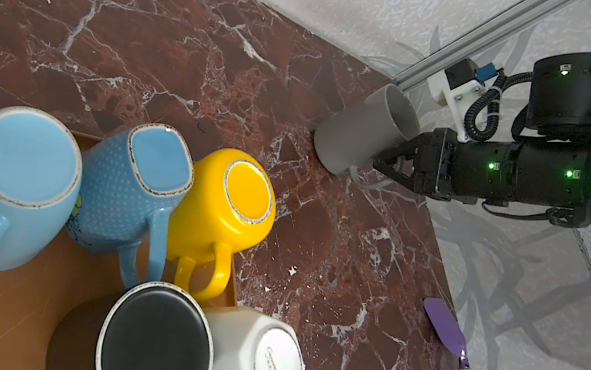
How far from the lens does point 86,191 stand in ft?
0.810

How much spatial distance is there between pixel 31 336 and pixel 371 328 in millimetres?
436

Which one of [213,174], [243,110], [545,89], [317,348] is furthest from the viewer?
[243,110]

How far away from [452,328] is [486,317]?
0.137 meters

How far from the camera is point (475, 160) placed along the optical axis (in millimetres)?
454

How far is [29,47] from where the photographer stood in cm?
30.1

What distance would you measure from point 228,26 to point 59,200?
0.405 metres

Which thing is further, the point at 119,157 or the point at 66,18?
the point at 66,18

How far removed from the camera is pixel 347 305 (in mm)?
537

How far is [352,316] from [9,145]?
1.512ft

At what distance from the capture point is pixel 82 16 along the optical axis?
0.354m

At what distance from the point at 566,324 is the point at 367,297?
1.196 ft

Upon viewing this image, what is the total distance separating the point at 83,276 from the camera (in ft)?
0.917

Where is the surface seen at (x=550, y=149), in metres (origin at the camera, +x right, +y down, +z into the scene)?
(0.222, -0.030, 0.421)

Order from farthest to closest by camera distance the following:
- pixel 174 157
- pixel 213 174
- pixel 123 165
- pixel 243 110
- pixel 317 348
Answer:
pixel 243 110
pixel 317 348
pixel 213 174
pixel 174 157
pixel 123 165

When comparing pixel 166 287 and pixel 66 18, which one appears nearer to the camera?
pixel 166 287

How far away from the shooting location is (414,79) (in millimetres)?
935

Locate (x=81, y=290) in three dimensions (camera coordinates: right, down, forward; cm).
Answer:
(-17.0, 8.0, 27.5)

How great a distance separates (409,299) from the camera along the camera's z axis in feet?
2.159

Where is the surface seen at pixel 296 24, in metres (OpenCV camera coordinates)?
(-0.005, -0.252, 0.670)

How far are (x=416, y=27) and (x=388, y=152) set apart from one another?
398 mm

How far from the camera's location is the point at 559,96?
0.408 meters

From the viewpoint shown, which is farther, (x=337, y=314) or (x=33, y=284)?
(x=337, y=314)
